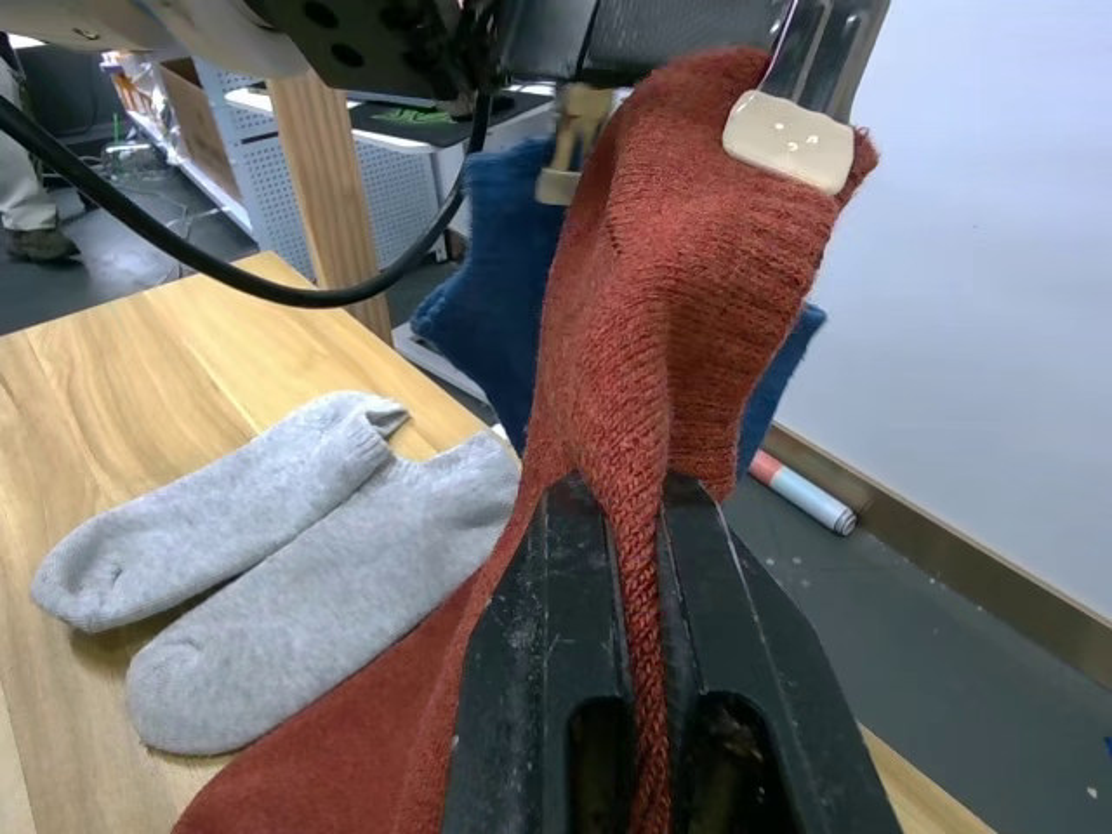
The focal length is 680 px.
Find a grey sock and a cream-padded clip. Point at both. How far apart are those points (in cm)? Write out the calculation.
Grey sock: at (148, 555), depth ≈ 31.8 cm
Cream-padded clip: at (774, 134), depth ≈ 10.8 cm
Offset in the image plane ≈ 25.4 cm
Depth offset = 31.8 − 10.8 = 21.0 cm
Straight-line distance = √(offset in the image plane² + depth offset²) = √(25.4² + 21.0²) = 33.0 cm
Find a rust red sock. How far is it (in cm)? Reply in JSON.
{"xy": [688, 256], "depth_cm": 9.6}
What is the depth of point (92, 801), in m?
0.25
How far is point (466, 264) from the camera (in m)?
0.19
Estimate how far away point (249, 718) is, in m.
0.27
